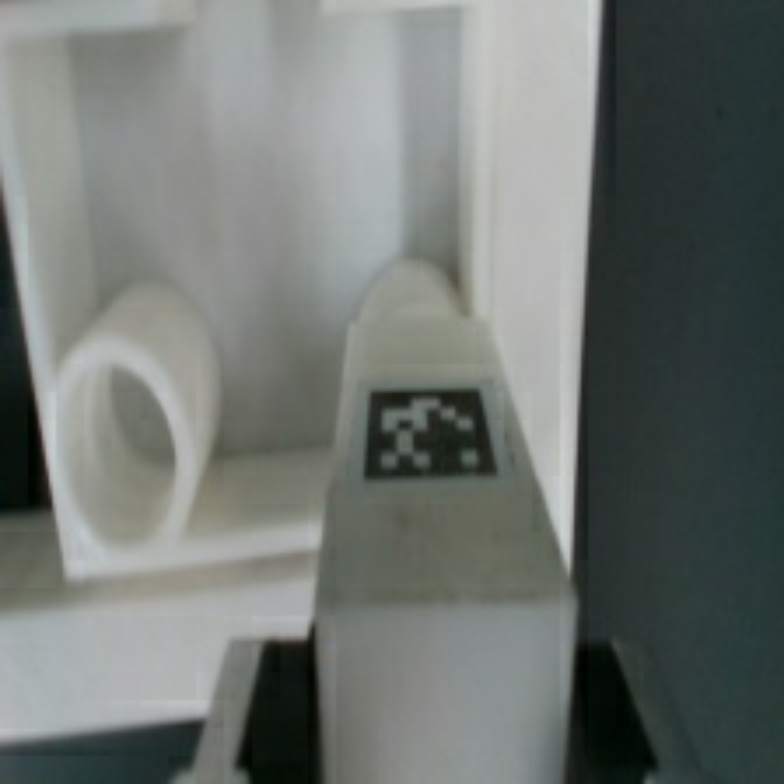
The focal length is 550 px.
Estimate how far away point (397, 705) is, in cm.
6.8
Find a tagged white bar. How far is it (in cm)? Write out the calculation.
Pixel: (435, 526)
Edges: (323, 549), (558, 549)
Span in pixels = 558 - 323 = 235 px
Actual span ≈ 3.0 cm
Depth = focal length · actual span / span in pixels = 550 · 3.0 / 235 = 7.0 cm
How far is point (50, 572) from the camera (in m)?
0.137
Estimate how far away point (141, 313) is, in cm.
13.4
